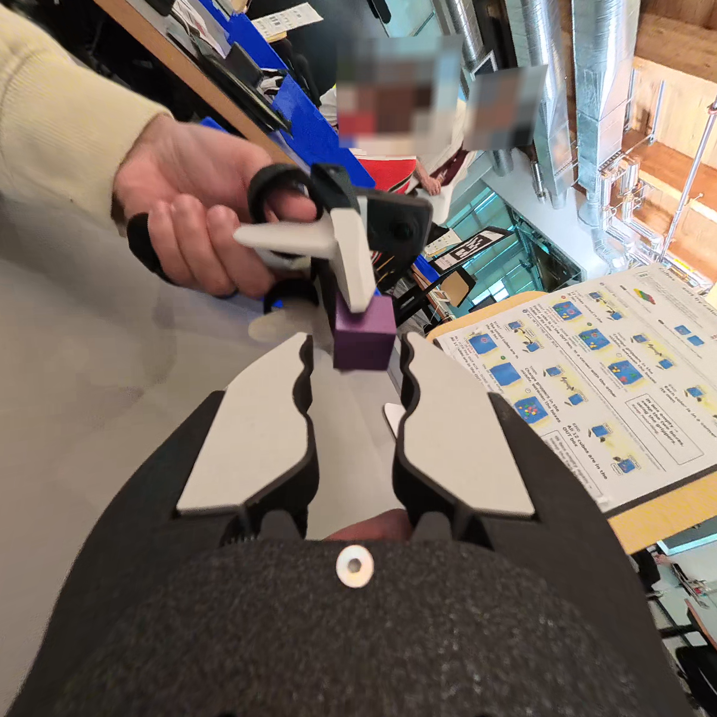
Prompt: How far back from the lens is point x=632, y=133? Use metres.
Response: 3.53m.

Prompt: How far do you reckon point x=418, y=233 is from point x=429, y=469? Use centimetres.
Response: 22cm.

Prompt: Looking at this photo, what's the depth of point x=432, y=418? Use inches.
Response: 3in.

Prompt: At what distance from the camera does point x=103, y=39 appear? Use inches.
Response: 22in.

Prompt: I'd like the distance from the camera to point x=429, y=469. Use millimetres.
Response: 69mm.

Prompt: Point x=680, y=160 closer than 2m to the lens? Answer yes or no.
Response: No.

